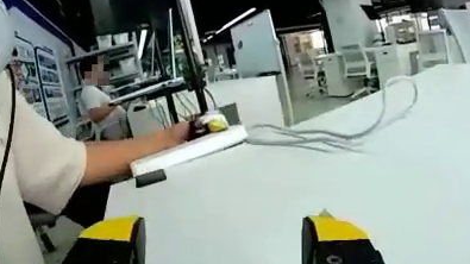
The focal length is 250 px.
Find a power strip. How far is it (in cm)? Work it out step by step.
Pixel: (214, 143)
Opposite edges: (132, 171), (245, 131)
Size in pixels = sqrt((245 - 132)^2 + (171 - 131)^2) = 120 px
Real size ≈ 22.0 cm
Distance from the camera = focal length * real size / size in pixels = 250 * 22.0 / 120 = 45.8 cm
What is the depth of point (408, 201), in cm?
16.2
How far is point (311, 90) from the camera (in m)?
4.87
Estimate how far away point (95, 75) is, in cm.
214.1
